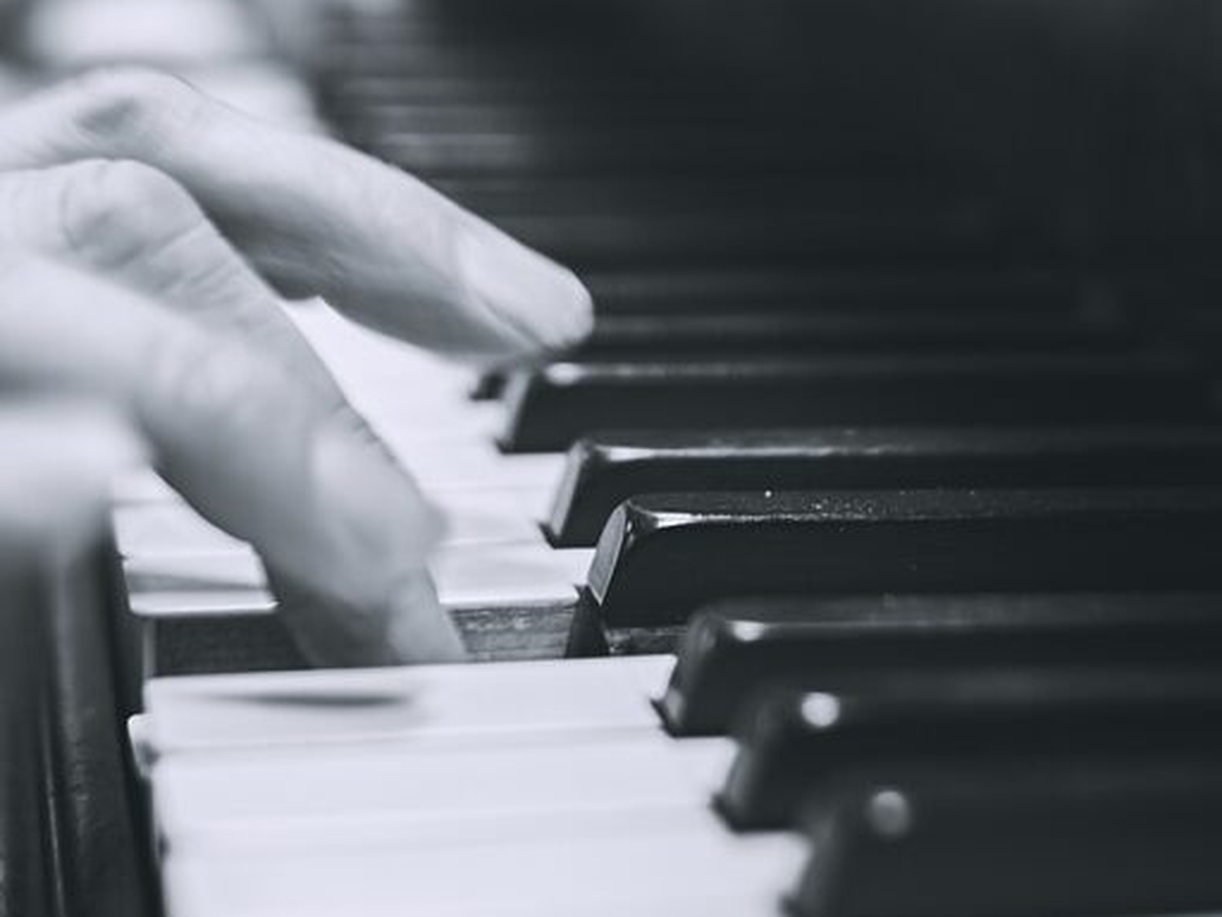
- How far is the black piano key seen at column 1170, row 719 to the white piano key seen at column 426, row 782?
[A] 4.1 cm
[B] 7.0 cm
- B
